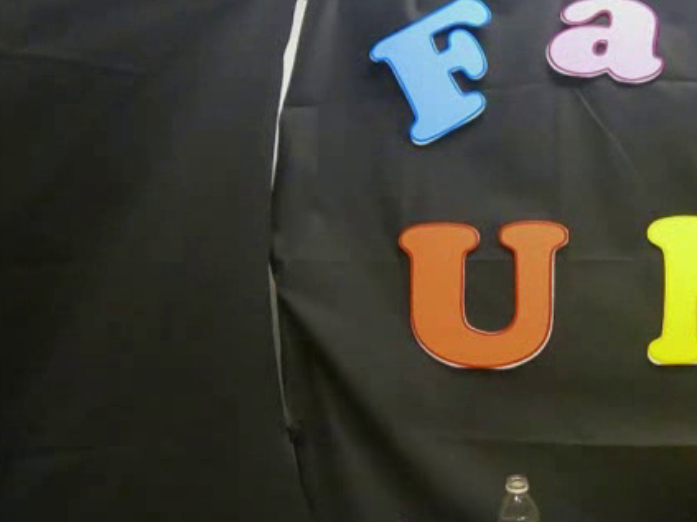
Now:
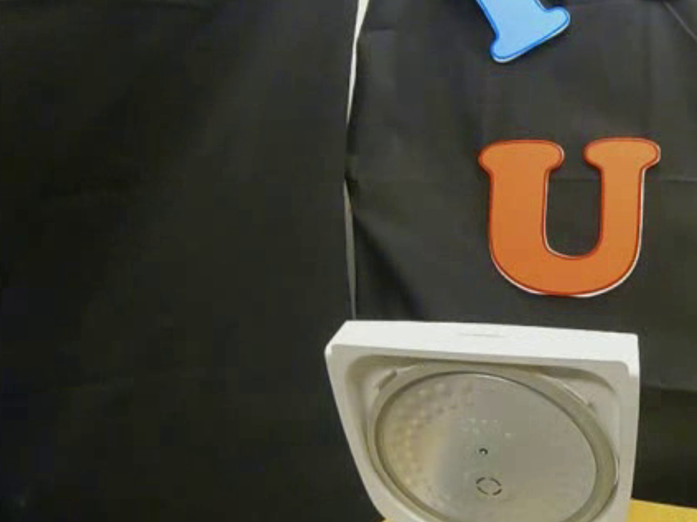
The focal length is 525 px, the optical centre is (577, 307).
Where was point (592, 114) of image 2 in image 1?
[505, 197]
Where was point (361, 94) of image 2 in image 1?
[284, 172]
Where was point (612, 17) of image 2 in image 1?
[524, 101]
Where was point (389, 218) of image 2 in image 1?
[314, 297]
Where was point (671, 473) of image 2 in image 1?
[594, 518]
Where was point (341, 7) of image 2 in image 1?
[267, 79]
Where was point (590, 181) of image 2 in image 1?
[505, 262]
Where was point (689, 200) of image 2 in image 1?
[595, 277]
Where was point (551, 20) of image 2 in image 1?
[467, 104]
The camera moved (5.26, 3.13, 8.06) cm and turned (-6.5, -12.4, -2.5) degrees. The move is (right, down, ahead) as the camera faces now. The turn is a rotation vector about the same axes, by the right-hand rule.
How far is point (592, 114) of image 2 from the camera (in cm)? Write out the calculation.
In image 1: (505, 197)
Lens distortion: too large to triangulate
Depth ≈ 80.6 cm
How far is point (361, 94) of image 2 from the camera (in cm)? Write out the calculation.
In image 1: (284, 172)
Lens distortion: too large to triangulate
Depth ≈ 88.9 cm
